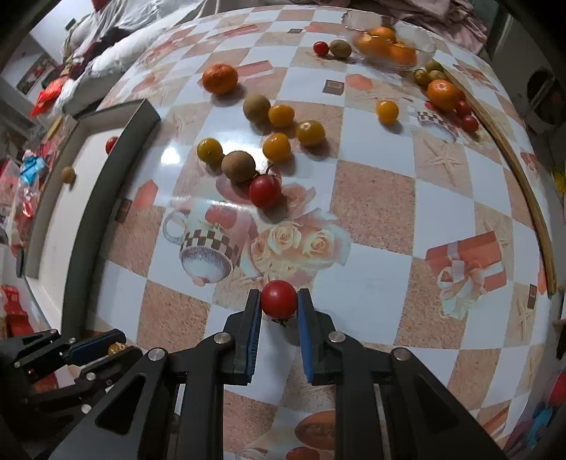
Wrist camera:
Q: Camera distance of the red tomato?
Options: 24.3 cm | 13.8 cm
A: 13.8 cm
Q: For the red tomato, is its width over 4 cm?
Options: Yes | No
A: No
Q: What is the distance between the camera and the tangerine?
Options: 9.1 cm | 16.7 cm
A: 16.7 cm
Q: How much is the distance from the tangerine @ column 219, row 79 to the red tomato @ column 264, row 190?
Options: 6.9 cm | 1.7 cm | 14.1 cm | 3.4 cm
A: 14.1 cm
